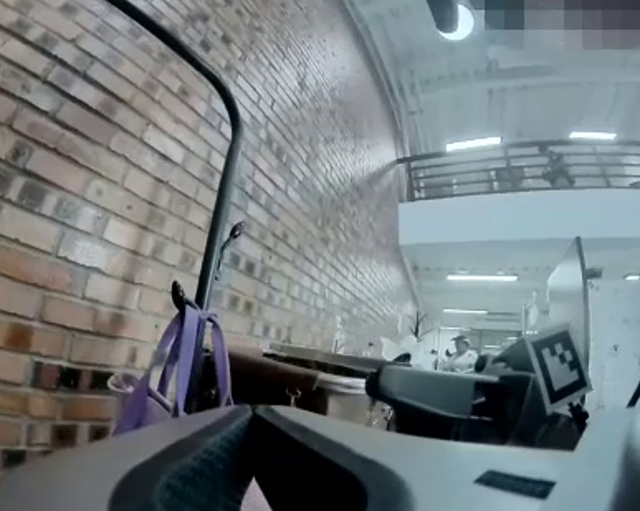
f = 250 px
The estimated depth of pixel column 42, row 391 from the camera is 22.9 centimetres.
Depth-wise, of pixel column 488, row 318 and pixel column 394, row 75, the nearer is pixel column 394, row 75.
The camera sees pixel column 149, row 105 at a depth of 47.9 centimetres.
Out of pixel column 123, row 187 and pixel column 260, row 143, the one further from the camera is pixel column 260, row 143.
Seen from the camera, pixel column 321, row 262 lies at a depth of 127.9 centimetres.
